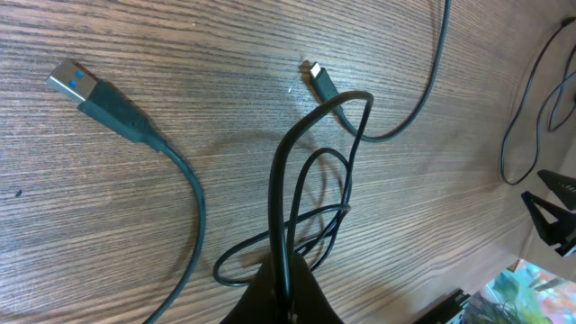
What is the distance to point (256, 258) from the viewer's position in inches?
8.11

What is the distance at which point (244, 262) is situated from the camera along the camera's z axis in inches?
7.89

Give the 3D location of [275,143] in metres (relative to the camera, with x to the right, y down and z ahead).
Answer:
(-0.008, -0.012, 0.182)

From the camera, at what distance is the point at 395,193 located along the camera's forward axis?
0.287 m

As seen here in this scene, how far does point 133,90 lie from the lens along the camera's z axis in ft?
0.419

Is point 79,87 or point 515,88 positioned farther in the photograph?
point 515,88

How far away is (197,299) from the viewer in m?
0.188

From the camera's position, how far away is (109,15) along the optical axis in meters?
0.114

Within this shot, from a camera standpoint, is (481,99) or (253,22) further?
(481,99)

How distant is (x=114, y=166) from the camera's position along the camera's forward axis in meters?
0.134

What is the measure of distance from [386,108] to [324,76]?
0.081 m

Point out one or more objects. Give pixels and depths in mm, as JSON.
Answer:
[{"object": "small plug", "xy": [317, 76], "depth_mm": 176}, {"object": "USB plug", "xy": [76, 83], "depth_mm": 107}]

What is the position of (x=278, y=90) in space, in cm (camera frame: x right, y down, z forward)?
(-0.6, -4.2, 17.1)

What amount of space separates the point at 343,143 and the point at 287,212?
66 mm

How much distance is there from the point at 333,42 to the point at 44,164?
16.2 centimetres

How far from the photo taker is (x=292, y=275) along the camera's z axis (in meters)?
0.074

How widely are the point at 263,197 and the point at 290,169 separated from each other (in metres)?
0.026

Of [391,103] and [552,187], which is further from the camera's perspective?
[552,187]
